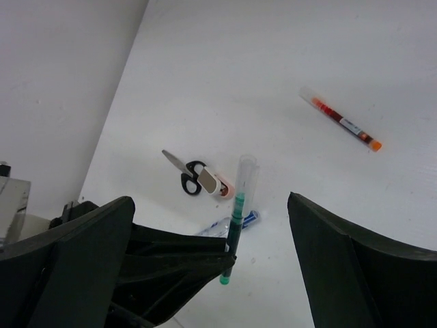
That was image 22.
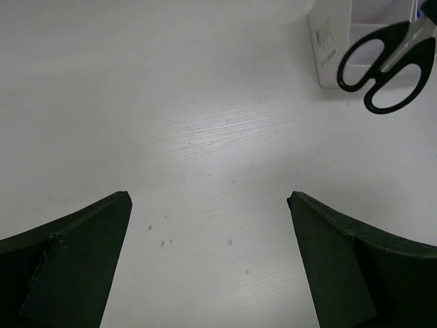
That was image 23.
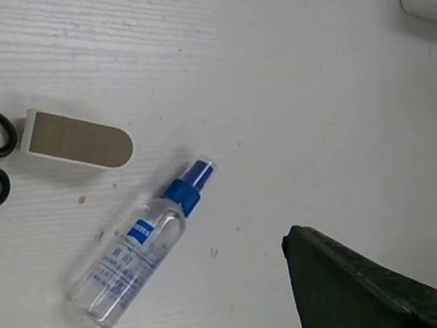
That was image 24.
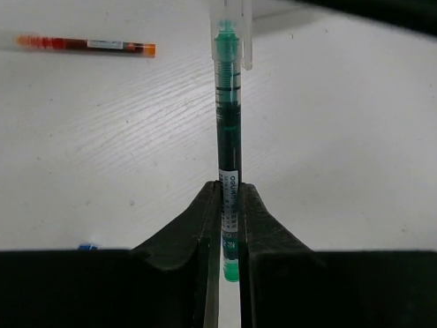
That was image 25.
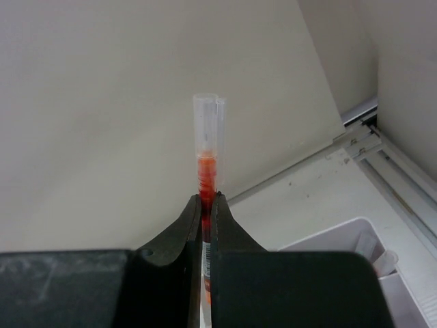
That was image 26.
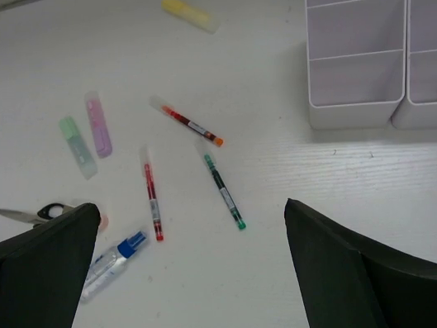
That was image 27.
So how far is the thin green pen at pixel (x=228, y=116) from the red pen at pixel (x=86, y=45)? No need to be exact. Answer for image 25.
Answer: 23 cm
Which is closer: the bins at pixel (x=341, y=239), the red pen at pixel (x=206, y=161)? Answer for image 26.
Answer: The red pen
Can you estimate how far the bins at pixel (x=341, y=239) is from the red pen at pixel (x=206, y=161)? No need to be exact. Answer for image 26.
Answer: 20 cm
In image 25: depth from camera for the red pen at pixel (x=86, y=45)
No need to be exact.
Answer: 31 cm
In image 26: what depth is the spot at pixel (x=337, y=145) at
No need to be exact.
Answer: 49 cm
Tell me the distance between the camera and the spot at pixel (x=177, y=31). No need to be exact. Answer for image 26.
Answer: 34 cm
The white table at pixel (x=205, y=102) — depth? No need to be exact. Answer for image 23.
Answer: 39 cm
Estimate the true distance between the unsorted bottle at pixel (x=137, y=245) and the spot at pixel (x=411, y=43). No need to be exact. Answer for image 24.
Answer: 33 cm
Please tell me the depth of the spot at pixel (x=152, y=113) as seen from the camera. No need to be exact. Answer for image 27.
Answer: 50 cm
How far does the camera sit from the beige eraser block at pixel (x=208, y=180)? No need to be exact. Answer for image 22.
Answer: 43 cm
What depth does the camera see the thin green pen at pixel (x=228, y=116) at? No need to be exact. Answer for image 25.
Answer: 13 cm
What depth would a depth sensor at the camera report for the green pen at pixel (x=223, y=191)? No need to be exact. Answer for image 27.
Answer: 43 cm
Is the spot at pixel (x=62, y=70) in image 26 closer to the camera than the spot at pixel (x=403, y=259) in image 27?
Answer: No
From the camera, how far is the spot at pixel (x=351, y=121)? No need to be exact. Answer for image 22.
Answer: 34 cm
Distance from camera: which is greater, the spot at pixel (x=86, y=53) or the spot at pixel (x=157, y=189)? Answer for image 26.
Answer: The spot at pixel (x=157, y=189)
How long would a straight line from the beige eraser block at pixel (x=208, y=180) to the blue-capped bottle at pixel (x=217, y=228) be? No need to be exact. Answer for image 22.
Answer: 8 cm
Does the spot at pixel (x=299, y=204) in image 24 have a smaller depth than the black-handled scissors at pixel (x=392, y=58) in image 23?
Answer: No
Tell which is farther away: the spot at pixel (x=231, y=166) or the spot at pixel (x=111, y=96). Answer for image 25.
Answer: The spot at pixel (x=111, y=96)
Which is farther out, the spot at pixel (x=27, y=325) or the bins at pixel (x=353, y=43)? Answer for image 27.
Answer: The bins at pixel (x=353, y=43)
